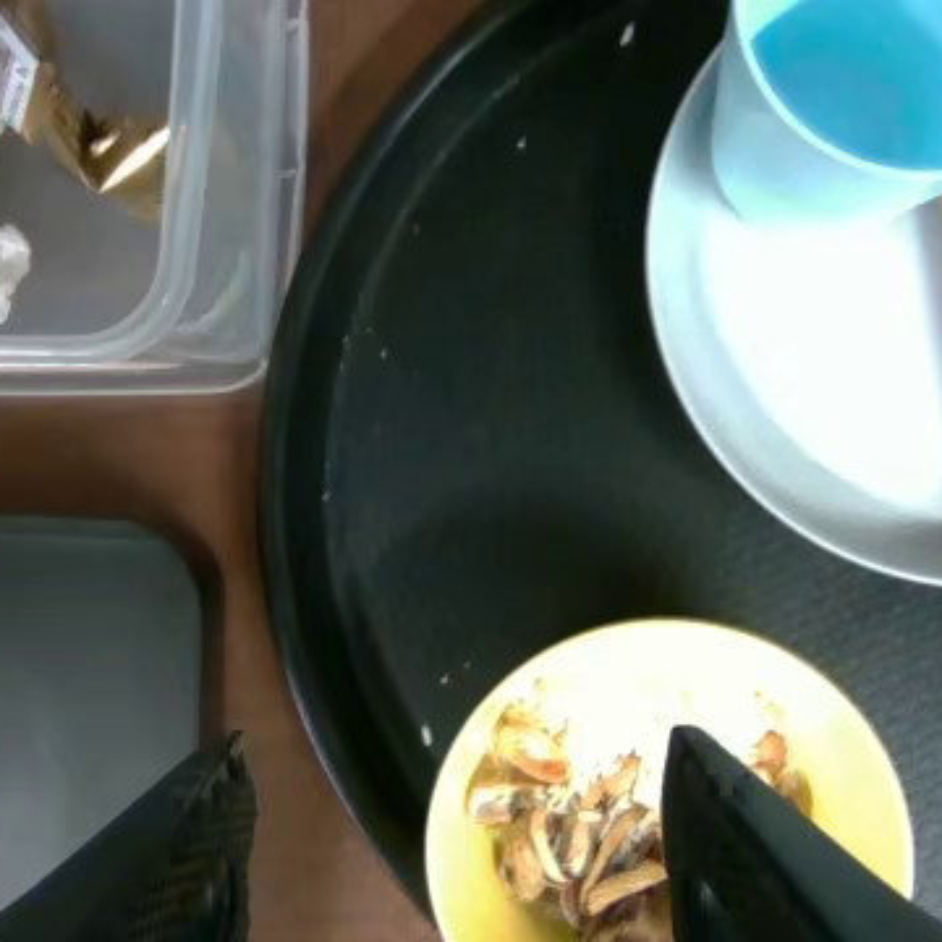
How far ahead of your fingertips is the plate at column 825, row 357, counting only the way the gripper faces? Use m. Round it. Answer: 0.17 m
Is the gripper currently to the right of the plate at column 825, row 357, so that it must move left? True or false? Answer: False
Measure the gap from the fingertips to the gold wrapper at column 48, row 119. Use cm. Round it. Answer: 22 cm
